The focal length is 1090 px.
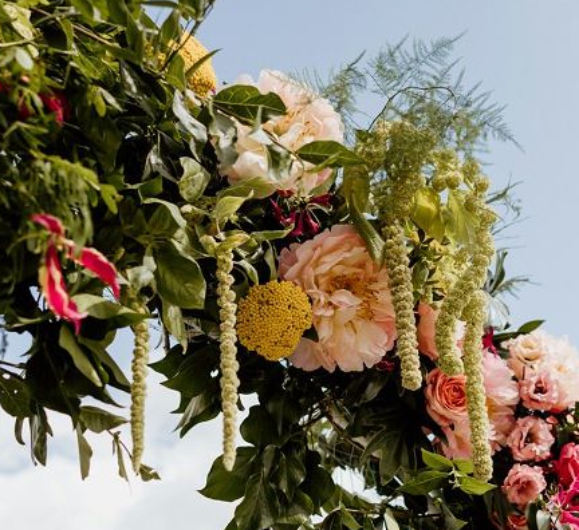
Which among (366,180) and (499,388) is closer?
(366,180)

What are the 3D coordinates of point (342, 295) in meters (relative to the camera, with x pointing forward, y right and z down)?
(1.51, 0.07, 0.04)

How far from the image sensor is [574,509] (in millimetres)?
1802

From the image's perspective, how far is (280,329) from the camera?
4.70 feet

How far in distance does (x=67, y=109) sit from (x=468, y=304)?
0.59m

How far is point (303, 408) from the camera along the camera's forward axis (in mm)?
1615

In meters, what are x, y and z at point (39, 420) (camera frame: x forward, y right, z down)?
(1.41, -0.33, 0.21)

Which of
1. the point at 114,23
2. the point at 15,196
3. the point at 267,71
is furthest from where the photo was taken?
the point at 267,71

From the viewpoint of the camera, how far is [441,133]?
1.50 metres

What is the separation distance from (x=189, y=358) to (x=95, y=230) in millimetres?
321

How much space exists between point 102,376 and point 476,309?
0.52m

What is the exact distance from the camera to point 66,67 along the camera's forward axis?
1.25 metres

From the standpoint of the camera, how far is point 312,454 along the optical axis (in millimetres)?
1625

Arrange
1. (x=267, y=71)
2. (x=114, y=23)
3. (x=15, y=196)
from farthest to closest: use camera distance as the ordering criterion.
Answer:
(x=267, y=71), (x=114, y=23), (x=15, y=196)

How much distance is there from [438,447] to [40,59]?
34.5 inches

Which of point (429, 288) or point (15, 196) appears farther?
point (429, 288)

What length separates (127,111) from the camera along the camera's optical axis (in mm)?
1352

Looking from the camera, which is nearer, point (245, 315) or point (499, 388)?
point (245, 315)

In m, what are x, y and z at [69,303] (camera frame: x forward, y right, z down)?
(1.03, -0.21, 0.04)

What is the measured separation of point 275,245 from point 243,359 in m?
0.17

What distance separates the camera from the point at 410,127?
1.47 m

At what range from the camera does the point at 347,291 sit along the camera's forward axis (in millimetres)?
1530

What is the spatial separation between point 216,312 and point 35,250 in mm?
471
